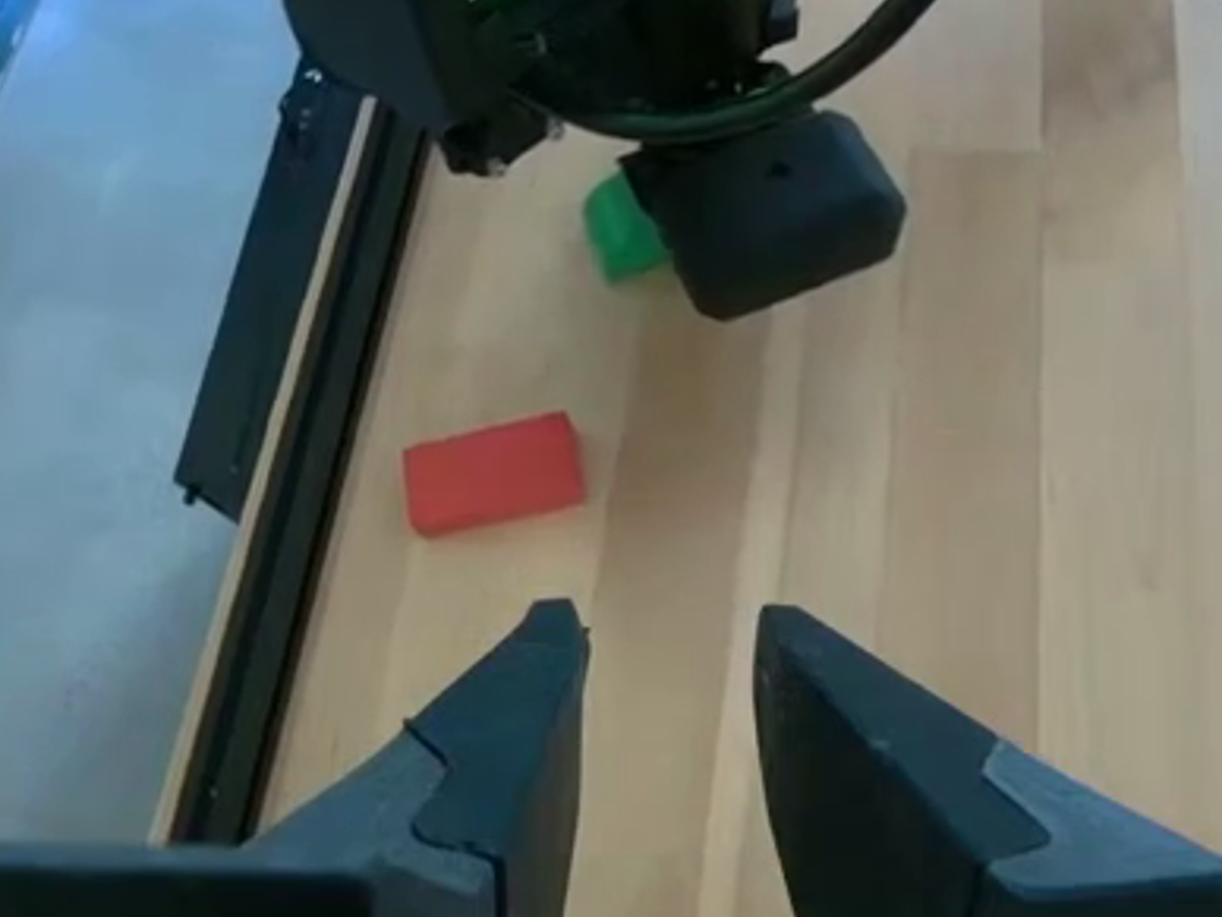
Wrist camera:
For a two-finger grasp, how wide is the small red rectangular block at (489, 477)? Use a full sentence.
The real-world width of the small red rectangular block at (489, 477) is close to 0.034 meters.

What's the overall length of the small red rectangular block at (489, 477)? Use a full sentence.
The span of the small red rectangular block at (489, 477) along its longest direction is 0.061 meters.

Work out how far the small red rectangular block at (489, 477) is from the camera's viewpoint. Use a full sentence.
The depth of the small red rectangular block at (489, 477) is 0.354 meters.

